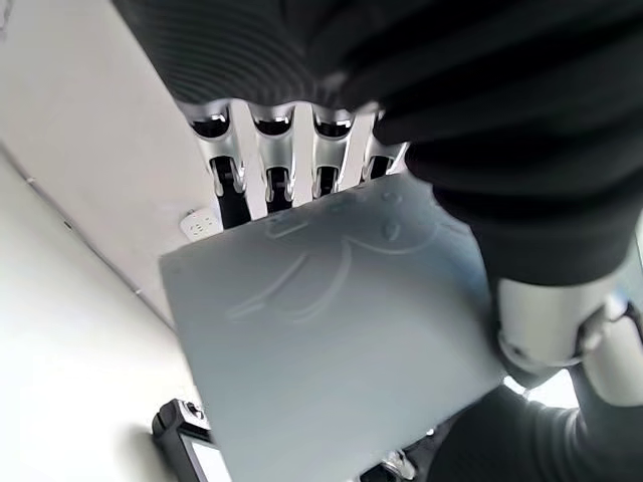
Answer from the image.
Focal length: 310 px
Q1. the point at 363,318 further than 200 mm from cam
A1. No

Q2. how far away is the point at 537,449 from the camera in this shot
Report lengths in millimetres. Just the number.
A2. 110

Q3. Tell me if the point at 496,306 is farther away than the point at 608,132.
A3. Yes

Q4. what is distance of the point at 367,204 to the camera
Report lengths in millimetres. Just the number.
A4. 105

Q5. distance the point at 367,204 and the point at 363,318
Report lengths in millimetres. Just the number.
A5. 39

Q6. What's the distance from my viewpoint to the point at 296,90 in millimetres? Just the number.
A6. 77

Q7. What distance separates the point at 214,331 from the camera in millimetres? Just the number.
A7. 88

